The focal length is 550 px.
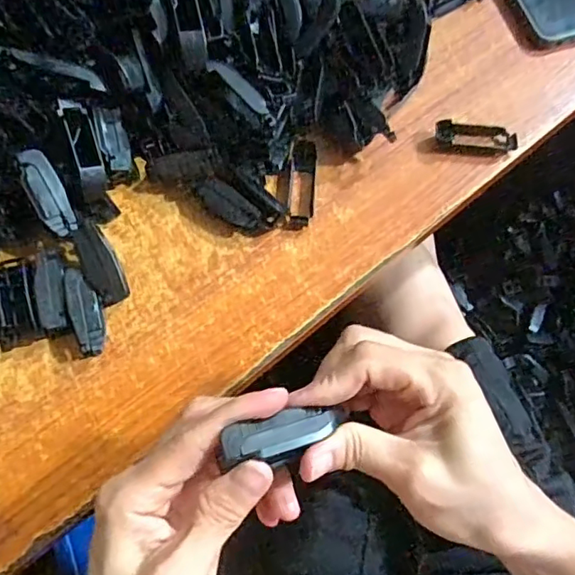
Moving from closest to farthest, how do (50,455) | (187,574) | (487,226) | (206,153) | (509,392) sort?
(187,574), (50,455), (206,153), (509,392), (487,226)

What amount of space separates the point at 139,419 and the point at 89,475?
3.7 centimetres

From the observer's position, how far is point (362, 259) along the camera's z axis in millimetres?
336

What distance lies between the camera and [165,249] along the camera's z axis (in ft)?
1.107

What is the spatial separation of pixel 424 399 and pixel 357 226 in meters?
0.145

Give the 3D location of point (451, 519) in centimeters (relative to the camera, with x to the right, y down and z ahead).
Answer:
(6.8, 9.5, 22.2)

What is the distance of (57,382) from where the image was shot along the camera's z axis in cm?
31.5

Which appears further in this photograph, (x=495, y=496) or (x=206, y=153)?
(x=206, y=153)

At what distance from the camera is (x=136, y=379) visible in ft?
1.033

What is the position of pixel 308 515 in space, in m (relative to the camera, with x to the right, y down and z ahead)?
(0.018, 0.184, 0.447)

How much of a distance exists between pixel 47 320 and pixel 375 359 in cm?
18.5

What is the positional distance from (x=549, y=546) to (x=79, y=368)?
0.252 meters

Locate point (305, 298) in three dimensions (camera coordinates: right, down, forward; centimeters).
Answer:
(1.1, 0.6, 33.0)

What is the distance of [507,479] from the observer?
0.742ft

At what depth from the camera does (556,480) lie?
1.285 feet

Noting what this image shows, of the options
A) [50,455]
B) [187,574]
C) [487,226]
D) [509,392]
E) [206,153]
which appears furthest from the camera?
[487,226]

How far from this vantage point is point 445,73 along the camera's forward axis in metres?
0.377

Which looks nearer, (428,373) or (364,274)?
(428,373)

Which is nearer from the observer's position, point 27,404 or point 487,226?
point 27,404

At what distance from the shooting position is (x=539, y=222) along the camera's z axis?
767 mm

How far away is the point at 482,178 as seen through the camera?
0.353 metres

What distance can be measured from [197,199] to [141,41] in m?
0.094
